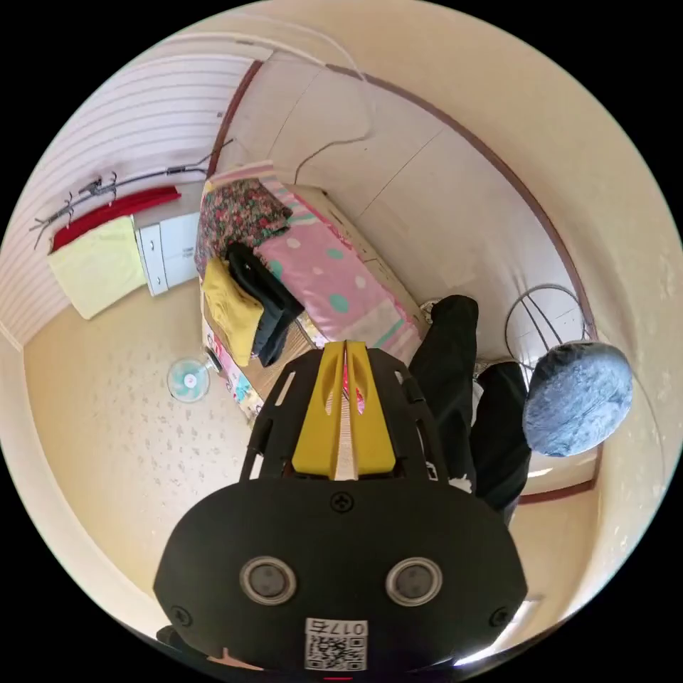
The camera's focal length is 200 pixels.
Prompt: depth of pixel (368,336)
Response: Pixel (368,336) sits about 63 cm away.

